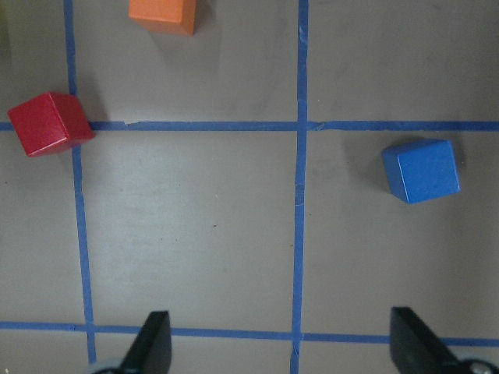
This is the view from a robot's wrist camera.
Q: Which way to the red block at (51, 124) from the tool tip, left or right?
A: Left.
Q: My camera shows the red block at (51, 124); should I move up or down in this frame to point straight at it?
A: Up.
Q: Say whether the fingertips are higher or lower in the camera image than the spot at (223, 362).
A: Higher.
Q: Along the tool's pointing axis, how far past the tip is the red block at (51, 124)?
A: Around 20 cm.
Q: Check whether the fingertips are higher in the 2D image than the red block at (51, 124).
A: No.
